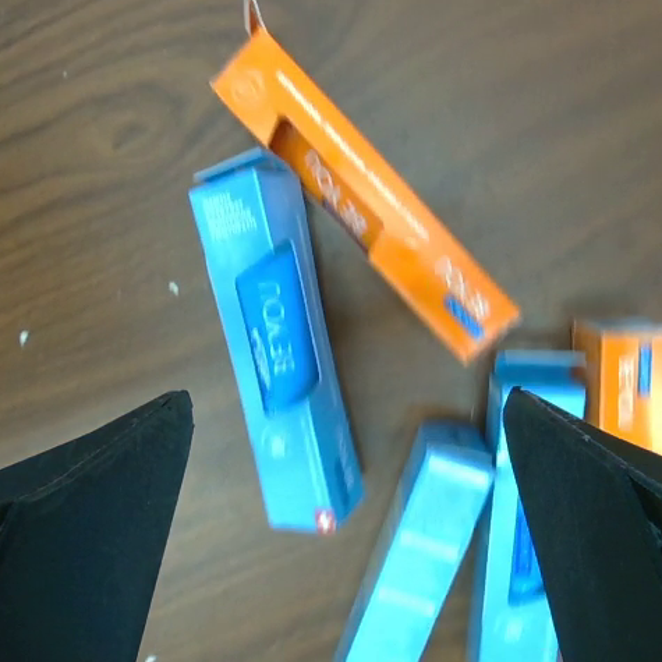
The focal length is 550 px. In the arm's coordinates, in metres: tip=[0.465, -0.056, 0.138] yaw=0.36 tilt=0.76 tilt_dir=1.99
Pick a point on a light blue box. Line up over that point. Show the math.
Light blue box: pixel (512, 626)
Going straight down, the gripper lands at: (363, 343)
Gap right in the picture ≈ 0.072 m
Gap up in the picture ≈ -0.131 m
Picture right, in the arm's axes = (cos(yaw), sin(yaw)) = (cos(0.36), sin(0.36)) = (0.936, 0.352)
Picture up, in the arm's axes = (-sin(yaw), cos(yaw)) = (-0.352, 0.936)
Move = gap right × picture right + gap up × picture up = 0.072 × (0.936, 0.352) + (-0.131) × (-0.352, 0.936) = (0.114, -0.097) m
Target = tip + move = (0.465, -0.056) + (0.114, -0.097) = (0.579, -0.153) m
Length of the move = √(0.114² + (-0.097)²) = 0.150 m
Lined up already (within 0.02 m)? 0.150 ≥ 0.02, so no
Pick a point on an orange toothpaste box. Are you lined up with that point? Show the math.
Orange toothpaste box: pixel (264, 87)
Going straight down, the gripper lands at: (363, 343)
Gap right in the picture ≈ -0.037 m
Gap up in the picture ≈ 0.108 m
Picture right, in the arm's axes = (cos(yaw), sin(yaw)) = (cos(0.36), sin(0.36)) = (0.936, 0.352)
Picture up, in the arm's axes = (-sin(yaw), cos(yaw)) = (-0.352, 0.936)
Move = gap right × picture right + gap up × picture up = -0.037 × (0.936, 0.352) + 0.108 × (-0.352, 0.936) = (-0.073, 0.088) m
Target = tip + move = (0.465, -0.056) + (-0.073, 0.088) = (0.392, 0.032) m
Length of the move = √((-0.073)² + 0.088²) = 0.114 m
Lined up (within 0.02 m)? 0.114 ≥ 0.02, so no
